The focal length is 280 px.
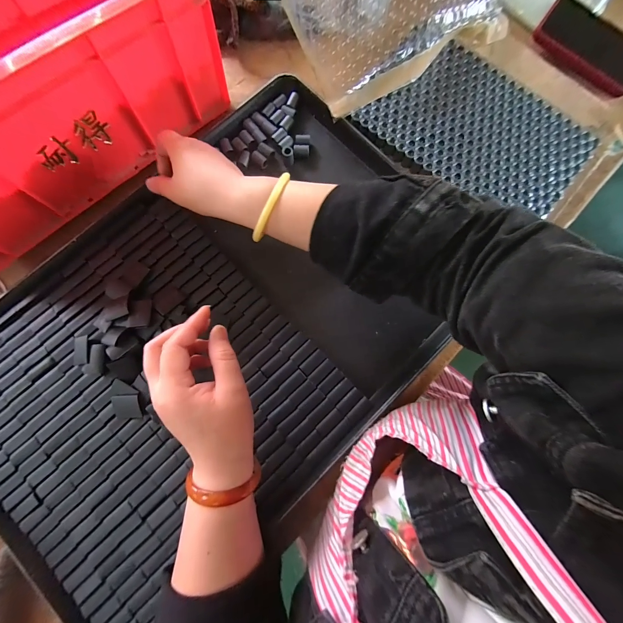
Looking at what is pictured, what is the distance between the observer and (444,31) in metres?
0.342

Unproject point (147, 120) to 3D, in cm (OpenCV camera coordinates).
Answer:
(-19.3, -22.4, 32.3)

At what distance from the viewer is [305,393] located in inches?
12.38

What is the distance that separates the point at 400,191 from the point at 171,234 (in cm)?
27.4

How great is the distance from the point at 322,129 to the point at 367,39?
0.113m

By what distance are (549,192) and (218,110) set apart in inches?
17.54

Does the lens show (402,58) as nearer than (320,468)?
No

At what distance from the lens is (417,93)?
366 mm

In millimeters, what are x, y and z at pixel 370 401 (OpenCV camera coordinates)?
(68, 104, 317)

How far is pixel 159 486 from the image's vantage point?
11.62 inches

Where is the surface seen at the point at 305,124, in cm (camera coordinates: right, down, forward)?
(-0.8, -25.7, 37.7)

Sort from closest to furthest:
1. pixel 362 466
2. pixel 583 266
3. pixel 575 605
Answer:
pixel 575 605 → pixel 583 266 → pixel 362 466

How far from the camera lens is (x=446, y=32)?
34.3 cm

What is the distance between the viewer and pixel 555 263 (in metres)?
0.162

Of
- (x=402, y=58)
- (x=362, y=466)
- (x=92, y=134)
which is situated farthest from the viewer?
(x=402, y=58)

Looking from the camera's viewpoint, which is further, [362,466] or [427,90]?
[427,90]

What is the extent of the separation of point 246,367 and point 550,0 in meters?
0.704

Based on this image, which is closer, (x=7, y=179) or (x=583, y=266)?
(x=583, y=266)

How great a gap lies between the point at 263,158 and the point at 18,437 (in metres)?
0.428

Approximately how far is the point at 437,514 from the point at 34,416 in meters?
0.413

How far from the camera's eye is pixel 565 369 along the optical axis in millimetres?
152

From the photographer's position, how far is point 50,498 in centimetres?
29.1

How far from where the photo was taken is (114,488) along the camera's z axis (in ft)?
0.963
